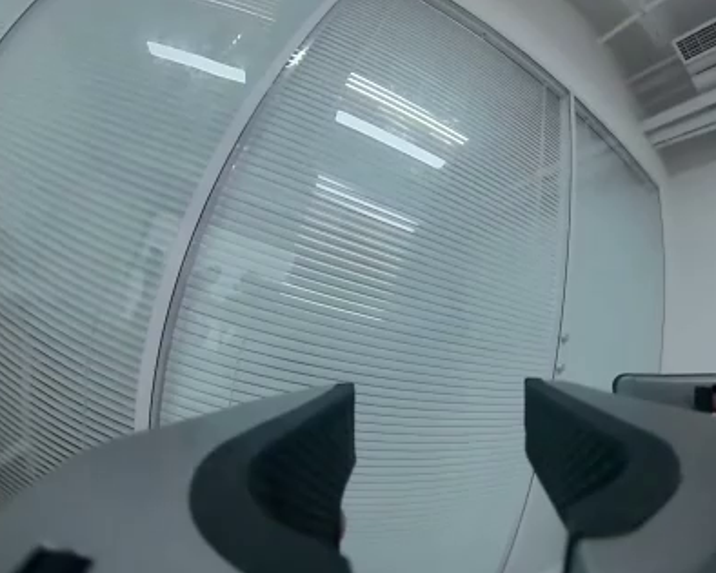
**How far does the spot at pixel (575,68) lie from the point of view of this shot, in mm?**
approx. 685 millimetres

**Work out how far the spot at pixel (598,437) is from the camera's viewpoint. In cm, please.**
approx. 4.3 centimetres

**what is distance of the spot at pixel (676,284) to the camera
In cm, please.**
approx. 76.0 centimetres

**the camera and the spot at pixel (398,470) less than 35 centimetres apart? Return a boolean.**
false

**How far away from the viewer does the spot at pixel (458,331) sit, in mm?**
approx. 562 millimetres

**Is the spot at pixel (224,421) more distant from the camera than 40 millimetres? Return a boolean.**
true

